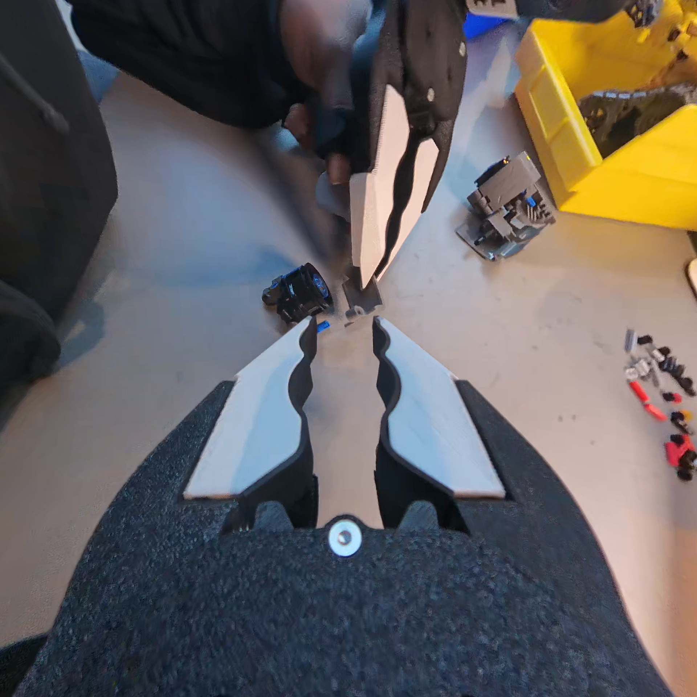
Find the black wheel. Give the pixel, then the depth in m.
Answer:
(300,290), 0.171 m

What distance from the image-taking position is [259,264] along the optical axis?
202 millimetres

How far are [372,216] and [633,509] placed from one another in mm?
258

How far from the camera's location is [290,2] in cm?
16.6

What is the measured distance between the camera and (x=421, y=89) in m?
0.158

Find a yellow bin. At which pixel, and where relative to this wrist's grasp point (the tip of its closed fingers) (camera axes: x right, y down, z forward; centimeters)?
(565, 113), offset (19.6, -19.7, 11.1)

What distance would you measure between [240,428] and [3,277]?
15.2cm

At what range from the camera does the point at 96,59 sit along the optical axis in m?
0.236

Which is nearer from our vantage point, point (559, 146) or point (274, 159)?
point (274, 159)

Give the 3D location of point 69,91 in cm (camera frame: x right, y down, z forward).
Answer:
(-14.4, -13.3, 15.1)

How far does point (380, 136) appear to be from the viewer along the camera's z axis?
0.150 metres

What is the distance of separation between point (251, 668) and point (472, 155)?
375mm

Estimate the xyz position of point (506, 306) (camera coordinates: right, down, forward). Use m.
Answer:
(0.128, -0.034, 0.236)

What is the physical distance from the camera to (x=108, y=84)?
0.229 metres

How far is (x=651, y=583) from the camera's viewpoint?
183mm

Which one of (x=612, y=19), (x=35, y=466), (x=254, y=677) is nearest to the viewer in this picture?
(x=254, y=677)

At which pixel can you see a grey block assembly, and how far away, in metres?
[505,210], 0.260 metres

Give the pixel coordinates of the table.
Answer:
[490, 339]

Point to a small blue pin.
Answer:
[323,325]

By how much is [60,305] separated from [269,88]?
22.2cm

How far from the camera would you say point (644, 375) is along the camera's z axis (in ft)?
0.772

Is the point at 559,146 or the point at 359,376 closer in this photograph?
the point at 359,376
